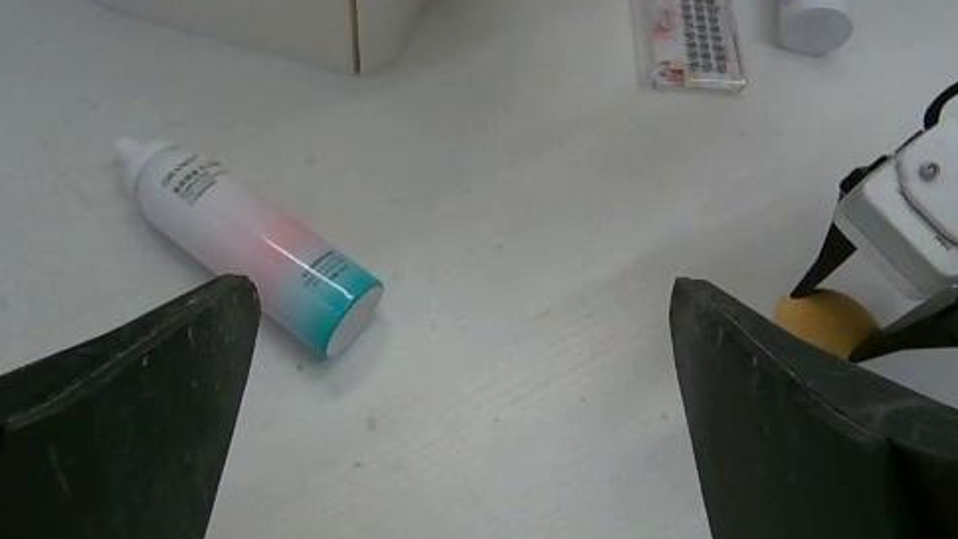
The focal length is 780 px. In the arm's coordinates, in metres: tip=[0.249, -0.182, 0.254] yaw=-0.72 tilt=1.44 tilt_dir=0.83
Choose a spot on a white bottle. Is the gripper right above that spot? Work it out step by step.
White bottle: at (816, 26)
Where the gripper would land: (412, 518)
Gap right in the picture: about 0.238 m
Gap up in the picture: about 0.291 m
Picture right, in the arm's axes = (cos(yaw), sin(yaw)) = (cos(-0.72), sin(-0.72)) = (0.752, -0.659)
Picture up, in the arm's axes = (-sin(yaw), cos(yaw)) = (0.659, 0.752)
Move = gap right * picture right + gap up * picture up = 0.238 * (0.752, -0.659) + 0.291 * (0.659, 0.752) = (0.371, 0.062) m
Target = tip + move = (0.249, -0.182) + (0.371, 0.062) = (0.620, -0.120) m
Length of the move = sqrt(0.371^2 + 0.062^2) = 0.376 m
Lined up (within 0.02 m)? 0.376 >= 0.02, so no
